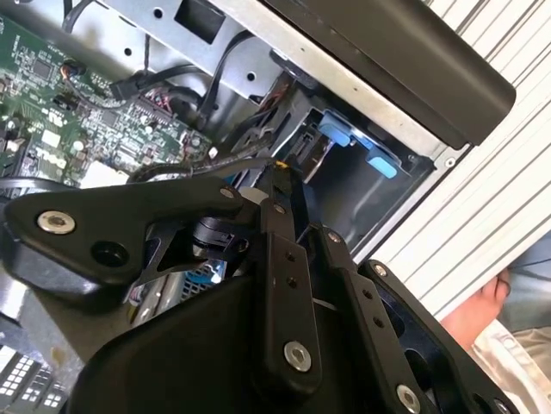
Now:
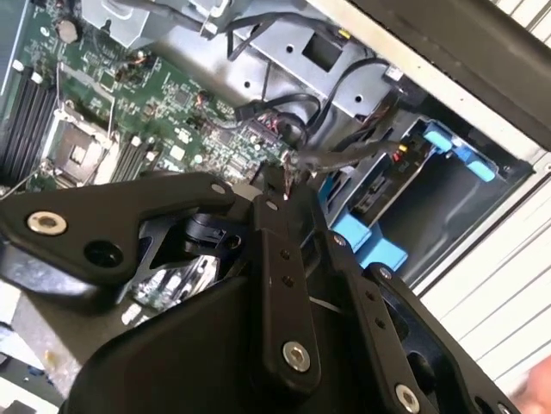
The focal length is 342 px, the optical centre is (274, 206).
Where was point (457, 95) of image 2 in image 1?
[350, 84]
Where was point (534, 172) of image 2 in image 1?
[435, 168]
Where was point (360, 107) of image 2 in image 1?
[254, 86]
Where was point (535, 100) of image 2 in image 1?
[435, 90]
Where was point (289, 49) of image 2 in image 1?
[158, 14]
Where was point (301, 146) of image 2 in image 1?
[202, 125]
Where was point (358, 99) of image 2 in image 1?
[251, 77]
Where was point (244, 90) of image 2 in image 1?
[126, 58]
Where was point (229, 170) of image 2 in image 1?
[120, 156]
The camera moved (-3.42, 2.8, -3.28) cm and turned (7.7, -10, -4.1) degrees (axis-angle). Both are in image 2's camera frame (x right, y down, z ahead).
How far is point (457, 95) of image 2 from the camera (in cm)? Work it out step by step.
Match in image 1: (350, 84)
Lens distortion: small
With the camera's turn undone = (350, 84) rotated by (-7.7, 10, 4.1) degrees = (419, 136)
Parallax in y = 136 - 95 = 41 px
Pixels from centre = 136 - 206 = -70 px
Depth = (focal length * move down - pixels from centre * move ahead) / parallax = (342 * 2.8 - (-70) * (-3.28)) / 41 = (957.6 - 229.6) / 41 = 728 / 41 = 17.8 cm
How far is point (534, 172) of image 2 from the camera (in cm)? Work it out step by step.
Match in image 1: (435, 168)
Lens distortion: small
With the camera's turn undone = (435, 168) rotated by (-7.7, 10, 4.1) degrees = (515, 228)
Parallax in y = 228 - 172 = 56 px
Pixels from centre = 228 - 206 = 22 px
Depth = (focal length * move down - pixels from centre * move ahead) / parallax = (342 * 2.8 - 22 * (-3.28)) / 56 = (957.6 - (-72.16)) / 56 = 1029.76 / 56 = 18.4 cm
